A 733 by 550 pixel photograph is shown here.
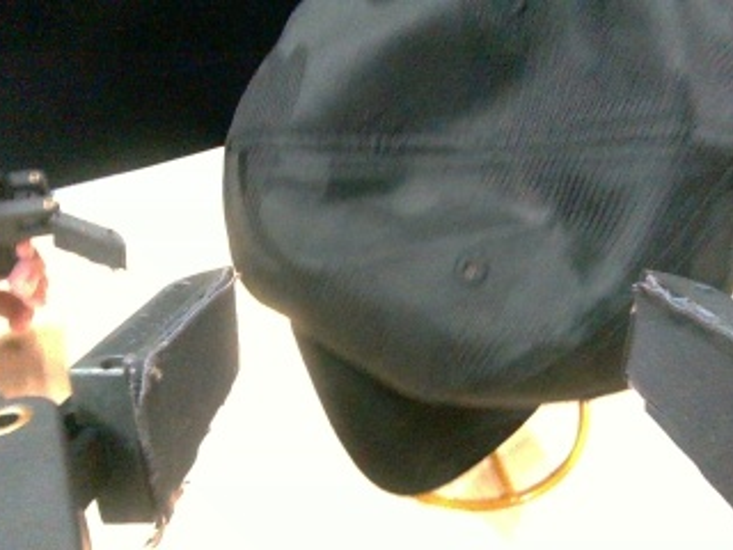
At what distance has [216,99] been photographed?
1158mm

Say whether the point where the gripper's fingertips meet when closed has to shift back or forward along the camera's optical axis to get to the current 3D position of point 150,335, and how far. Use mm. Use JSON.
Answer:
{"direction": "back", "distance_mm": 42}

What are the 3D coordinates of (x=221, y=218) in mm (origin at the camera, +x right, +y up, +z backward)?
(-125, 48, -433)

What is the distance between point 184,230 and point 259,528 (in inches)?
10.10

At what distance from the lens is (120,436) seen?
0.064 metres

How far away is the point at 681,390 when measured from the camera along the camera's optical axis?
0.256ft

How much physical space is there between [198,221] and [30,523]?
407 mm

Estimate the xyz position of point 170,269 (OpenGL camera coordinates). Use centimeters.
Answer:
(-15.1, 0.4, -38.8)

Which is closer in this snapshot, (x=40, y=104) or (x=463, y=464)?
(x=463, y=464)

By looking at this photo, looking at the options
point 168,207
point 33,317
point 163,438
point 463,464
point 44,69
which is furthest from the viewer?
point 44,69

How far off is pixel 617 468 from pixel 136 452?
0.286 metres

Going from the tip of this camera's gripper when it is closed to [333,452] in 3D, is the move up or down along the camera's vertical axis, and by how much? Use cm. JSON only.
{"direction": "down", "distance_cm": 9.4}

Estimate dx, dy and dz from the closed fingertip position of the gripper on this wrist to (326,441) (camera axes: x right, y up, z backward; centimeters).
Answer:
(-3.5, -9.0, -17.7)

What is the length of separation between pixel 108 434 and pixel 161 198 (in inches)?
16.81

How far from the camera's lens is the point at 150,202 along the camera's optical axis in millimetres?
449

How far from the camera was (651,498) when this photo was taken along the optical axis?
265mm

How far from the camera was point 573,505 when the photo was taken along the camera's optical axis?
262 millimetres

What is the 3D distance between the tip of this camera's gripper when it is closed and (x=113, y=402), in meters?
0.067

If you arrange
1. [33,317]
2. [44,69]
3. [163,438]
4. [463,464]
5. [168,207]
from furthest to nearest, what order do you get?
1. [44,69]
2. [168,207]
3. [33,317]
4. [463,464]
5. [163,438]

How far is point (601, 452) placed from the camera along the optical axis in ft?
0.930

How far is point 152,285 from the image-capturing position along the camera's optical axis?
375mm

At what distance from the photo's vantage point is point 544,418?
0.299 metres

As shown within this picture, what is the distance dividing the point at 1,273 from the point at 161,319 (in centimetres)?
25.1

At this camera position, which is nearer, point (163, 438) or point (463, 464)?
point (163, 438)

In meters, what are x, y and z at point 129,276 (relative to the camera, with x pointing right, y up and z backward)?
(-0.180, -0.001, -0.384)

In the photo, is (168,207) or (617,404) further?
(168,207)

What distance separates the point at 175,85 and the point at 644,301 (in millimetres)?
1200
